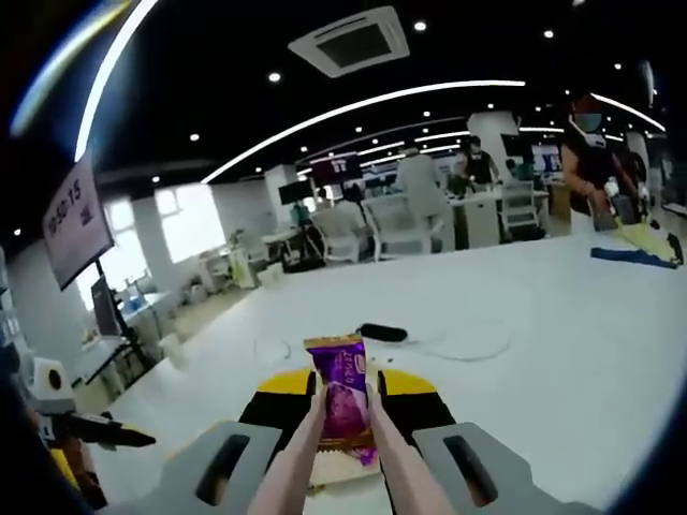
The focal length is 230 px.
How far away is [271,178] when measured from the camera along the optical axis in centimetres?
558.0

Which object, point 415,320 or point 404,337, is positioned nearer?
point 404,337

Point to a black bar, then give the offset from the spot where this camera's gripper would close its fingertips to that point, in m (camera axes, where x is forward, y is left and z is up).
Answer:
[383,333], offset (0.325, -0.064, -0.083)

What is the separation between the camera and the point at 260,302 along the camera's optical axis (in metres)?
0.856

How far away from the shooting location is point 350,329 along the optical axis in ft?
1.713

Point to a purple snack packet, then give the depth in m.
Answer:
(341,399), 0.088 m

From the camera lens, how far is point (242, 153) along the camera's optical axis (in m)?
3.706

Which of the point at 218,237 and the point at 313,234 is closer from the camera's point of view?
the point at 313,234

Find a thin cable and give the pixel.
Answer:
(466,359)

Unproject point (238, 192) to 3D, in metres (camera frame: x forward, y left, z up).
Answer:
(5.212, 2.818, 1.918)

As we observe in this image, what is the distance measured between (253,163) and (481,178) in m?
5.204

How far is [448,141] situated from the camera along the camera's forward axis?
15.538 ft

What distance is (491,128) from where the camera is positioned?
368.3 centimetres

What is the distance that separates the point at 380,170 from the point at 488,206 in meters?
3.394

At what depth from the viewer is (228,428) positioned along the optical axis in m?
0.048

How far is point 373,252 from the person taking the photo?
2.044m

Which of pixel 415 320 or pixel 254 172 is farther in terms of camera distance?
pixel 254 172

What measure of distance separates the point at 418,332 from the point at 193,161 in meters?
4.792

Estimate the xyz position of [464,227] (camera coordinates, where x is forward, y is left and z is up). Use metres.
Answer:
(2.399, -1.372, 0.451)

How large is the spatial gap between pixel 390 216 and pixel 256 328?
136.0 cm
